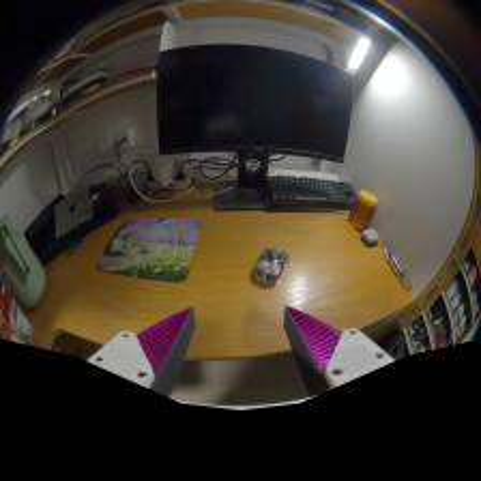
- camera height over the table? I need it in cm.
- ~32.7 cm
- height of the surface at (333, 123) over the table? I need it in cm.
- ~30.3 cm
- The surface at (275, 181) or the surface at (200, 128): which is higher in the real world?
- The surface at (200, 128)
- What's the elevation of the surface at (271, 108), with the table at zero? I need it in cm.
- ~31.0 cm
